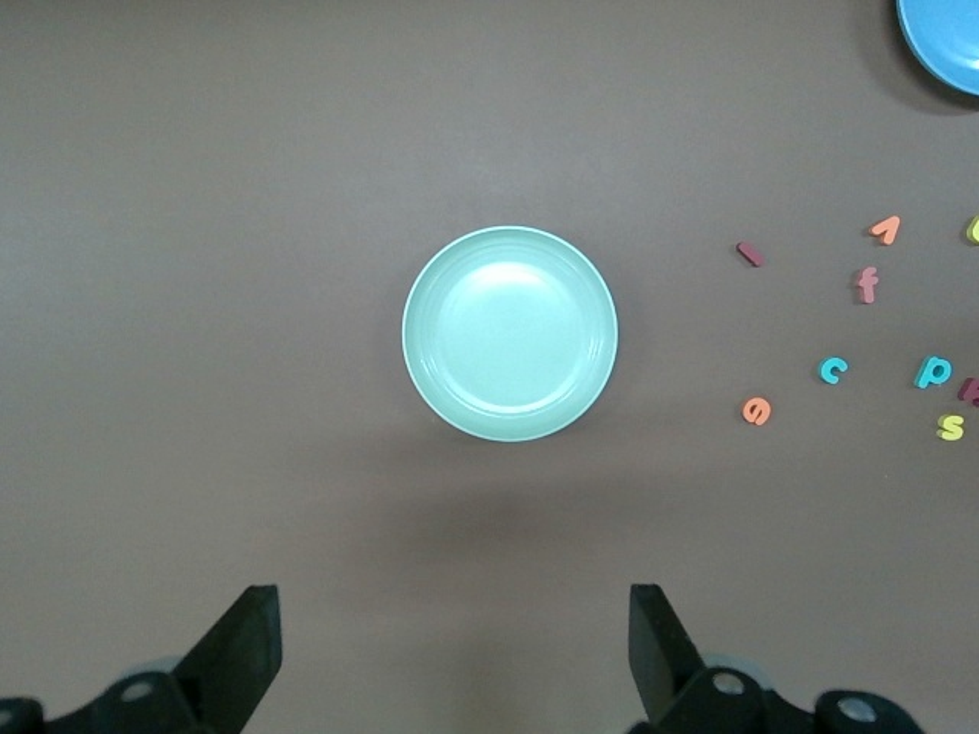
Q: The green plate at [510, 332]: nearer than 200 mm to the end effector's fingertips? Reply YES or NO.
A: NO
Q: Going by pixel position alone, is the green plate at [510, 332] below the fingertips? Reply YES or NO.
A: NO
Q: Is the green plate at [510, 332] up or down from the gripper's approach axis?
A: up
